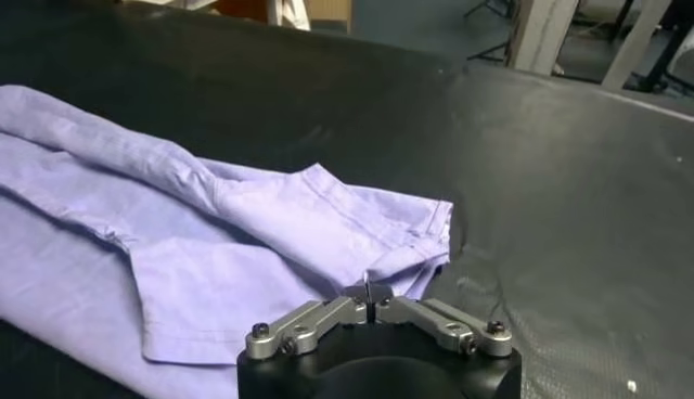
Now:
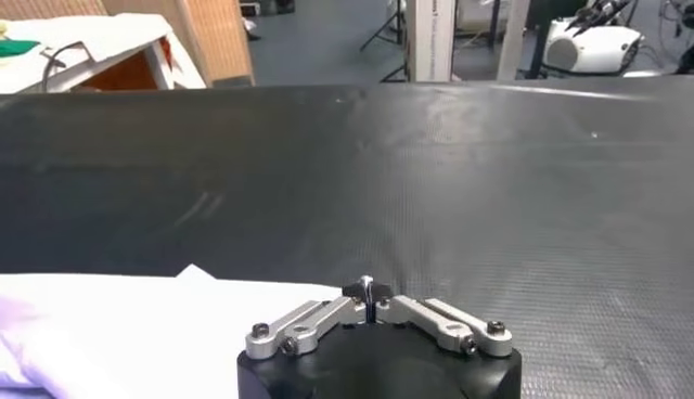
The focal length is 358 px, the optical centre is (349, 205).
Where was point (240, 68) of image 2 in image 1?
[338, 12]
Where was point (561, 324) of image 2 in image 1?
[584, 298]
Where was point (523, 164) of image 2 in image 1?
[597, 169]
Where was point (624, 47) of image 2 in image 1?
out of view
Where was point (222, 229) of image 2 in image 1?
[328, 159]
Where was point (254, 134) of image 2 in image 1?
[362, 87]
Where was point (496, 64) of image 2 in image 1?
[608, 63]
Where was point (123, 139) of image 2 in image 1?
[252, 66]
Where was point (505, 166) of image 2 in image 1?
[580, 167]
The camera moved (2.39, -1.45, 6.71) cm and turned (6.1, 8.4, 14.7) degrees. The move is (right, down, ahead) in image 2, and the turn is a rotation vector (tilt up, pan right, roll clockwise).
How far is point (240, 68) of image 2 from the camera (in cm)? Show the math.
In image 1: (338, 12)
Lens distortion: small
With the camera's turn undone = (338, 12) rotated by (-6.1, -8.4, -14.7) degrees = (244, 70)
Shift in x = 244 - 240 = 4 px, too small to triangulate
Depth by eye ≈ 256.7 cm
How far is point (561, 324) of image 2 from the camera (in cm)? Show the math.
In image 1: (584, 298)
Lens distortion: small
With the camera's turn undone = (584, 298) rotated by (-6.1, -8.4, -14.7) degrees = (539, 276)
Shift in y = 276 - 324 = -48 px
Pixels from centre = 276 - 205 = 71 px
Depth = (focal length * move down - pixels from centre * move ahead) / shift = (358 * (-1.45) - 71 * 6.71) / (-48) = (-519.1 - 476.41) / (-48) = -995.51 / (-48) = 20.7 cm
